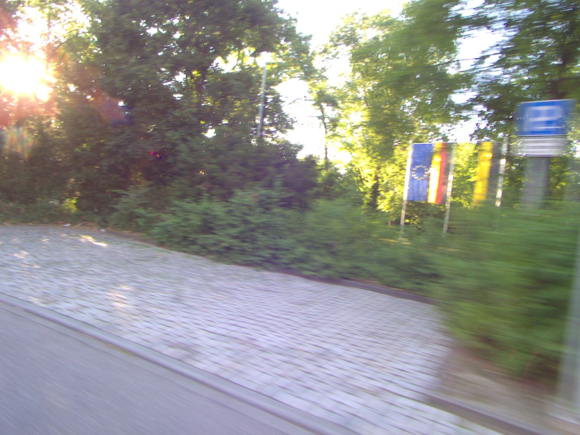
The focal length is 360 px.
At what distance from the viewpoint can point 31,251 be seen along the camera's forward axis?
8418 millimetres

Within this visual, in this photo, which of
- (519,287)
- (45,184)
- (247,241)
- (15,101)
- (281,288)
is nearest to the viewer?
(519,287)

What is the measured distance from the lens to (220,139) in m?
11.5

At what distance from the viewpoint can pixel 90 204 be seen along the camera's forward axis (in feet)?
49.8

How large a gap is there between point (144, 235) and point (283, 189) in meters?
5.37

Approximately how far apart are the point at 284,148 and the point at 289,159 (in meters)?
0.91

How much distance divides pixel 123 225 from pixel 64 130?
15.4 feet

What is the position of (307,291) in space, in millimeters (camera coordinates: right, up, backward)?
(347, -1432, -7192)

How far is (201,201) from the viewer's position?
11.1 metres

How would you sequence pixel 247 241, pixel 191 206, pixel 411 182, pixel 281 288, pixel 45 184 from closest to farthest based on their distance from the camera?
pixel 281 288 < pixel 247 241 < pixel 191 206 < pixel 45 184 < pixel 411 182

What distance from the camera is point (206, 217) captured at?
33.3 ft

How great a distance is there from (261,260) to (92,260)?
391 cm

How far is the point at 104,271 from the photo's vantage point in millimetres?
6937

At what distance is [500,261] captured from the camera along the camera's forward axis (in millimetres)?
4133

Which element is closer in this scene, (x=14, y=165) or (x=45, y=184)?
(x=14, y=165)

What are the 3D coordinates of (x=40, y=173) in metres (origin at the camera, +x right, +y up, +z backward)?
(-9.51, 1.59, -13.28)

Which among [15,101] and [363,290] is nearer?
[363,290]

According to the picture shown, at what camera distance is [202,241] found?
400 inches

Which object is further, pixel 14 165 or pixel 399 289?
pixel 14 165

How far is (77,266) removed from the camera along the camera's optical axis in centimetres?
708

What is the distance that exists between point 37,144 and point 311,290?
39.8 feet

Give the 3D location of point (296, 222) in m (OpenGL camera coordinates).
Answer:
(0.17, -0.13, -9.30)

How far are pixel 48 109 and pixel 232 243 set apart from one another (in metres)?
9.74
